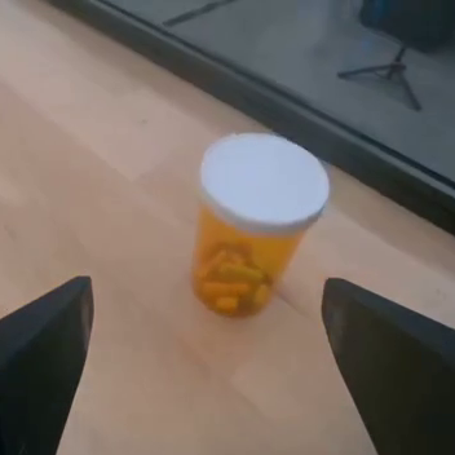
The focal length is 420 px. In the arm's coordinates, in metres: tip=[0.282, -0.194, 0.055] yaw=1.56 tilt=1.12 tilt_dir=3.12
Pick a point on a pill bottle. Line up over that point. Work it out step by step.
Pill bottle: pixel (264, 175)
Where the gripper would land: (193, 400)
Error right in the picture ≈ 0.020 m
Error up in the picture ≈ 0.049 m
Picture right, in the arm's axes = (cos(yaw), sin(yaw)) = (cos(1.56), sin(1.56)) = (0.011, 1.000)
Picture up, in the arm's axes = (-sin(yaw), cos(yaw)) = (-1.000, 0.011)
Move = error right * picture right + error up * picture up = 0.020 * (0.011, 1.000) + 0.049 * (-1.000, 0.011) = (-0.049, 0.021) m
New position = tip + move = (0.282, -0.194) + (-0.049, 0.021) = (0.233, -0.173) m
Distance to move = sqrt((-0.049)^2 + 0.021^2) = 0.053 m
Lined up before the move (within 0.02 m)? 0.053 >= 0.02, so no
